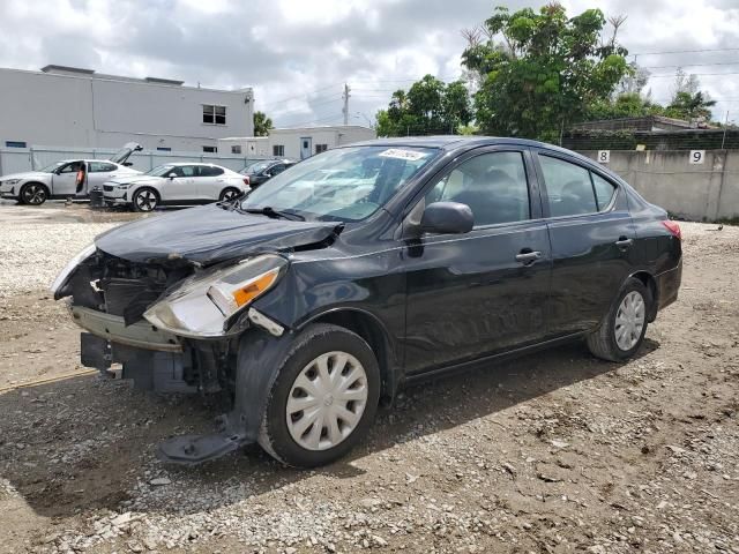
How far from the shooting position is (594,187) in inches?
192

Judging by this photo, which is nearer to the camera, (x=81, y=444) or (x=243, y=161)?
(x=81, y=444)

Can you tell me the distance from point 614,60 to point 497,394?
19931mm

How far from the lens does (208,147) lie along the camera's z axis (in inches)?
1558

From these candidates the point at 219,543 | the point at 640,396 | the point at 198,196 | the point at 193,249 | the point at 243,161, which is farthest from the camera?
the point at 243,161

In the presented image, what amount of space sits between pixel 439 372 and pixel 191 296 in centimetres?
155

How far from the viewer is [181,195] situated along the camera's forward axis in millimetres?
19188

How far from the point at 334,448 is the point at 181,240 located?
52.3 inches

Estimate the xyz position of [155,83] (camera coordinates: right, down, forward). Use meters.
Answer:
(-12.79, -11.55, 38.25)

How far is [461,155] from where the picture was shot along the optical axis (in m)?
3.97

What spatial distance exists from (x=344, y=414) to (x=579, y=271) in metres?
2.12

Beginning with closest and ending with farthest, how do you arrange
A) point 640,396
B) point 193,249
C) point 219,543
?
point 219,543
point 193,249
point 640,396

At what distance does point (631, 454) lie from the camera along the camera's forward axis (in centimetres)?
361

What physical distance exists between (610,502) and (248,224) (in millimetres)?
2350

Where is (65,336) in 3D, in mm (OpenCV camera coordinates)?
(-2591, 506, 5457)

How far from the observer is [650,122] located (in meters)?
26.3

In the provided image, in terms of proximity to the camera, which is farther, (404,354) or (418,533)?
(404,354)

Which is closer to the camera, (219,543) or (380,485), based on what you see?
(219,543)

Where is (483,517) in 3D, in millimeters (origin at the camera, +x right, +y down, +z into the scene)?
(520, 1100, 2928)

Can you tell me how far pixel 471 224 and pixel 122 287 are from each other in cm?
192

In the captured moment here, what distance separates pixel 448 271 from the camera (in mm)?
3695

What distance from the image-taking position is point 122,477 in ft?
10.3

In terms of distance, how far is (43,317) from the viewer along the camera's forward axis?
5980 mm
